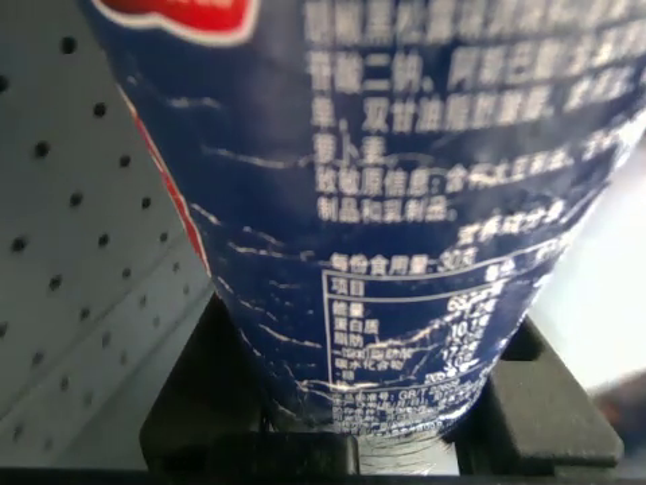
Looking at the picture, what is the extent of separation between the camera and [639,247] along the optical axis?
0.32m

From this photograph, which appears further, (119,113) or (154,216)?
(154,216)

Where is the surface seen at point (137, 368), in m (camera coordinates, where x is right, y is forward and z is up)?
(-0.103, 0.243, -0.070)

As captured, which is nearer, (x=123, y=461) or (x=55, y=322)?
(x=55, y=322)

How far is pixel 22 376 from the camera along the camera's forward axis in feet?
0.57

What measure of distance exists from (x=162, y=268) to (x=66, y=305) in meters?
0.05

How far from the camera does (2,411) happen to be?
0.17 meters

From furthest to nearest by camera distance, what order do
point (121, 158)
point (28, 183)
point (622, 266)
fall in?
point (622, 266)
point (121, 158)
point (28, 183)

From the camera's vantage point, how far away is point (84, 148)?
0.16 m

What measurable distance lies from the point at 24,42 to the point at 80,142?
0.119 ft

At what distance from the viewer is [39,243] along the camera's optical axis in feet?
0.51

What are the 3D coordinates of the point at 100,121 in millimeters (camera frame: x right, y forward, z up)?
(-80, 158, 43)

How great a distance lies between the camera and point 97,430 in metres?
0.22

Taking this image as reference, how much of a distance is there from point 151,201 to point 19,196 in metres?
0.06

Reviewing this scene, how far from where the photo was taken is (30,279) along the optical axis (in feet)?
0.52

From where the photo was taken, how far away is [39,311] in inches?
6.64

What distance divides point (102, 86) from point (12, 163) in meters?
0.04

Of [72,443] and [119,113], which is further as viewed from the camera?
[72,443]

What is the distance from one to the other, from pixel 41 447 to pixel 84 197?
0.12 meters

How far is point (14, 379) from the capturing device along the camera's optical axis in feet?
0.56

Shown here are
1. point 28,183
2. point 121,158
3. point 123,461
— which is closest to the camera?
point 28,183

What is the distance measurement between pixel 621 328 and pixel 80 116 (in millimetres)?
311

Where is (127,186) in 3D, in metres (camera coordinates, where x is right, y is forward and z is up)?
(-0.081, 0.182, 0.023)
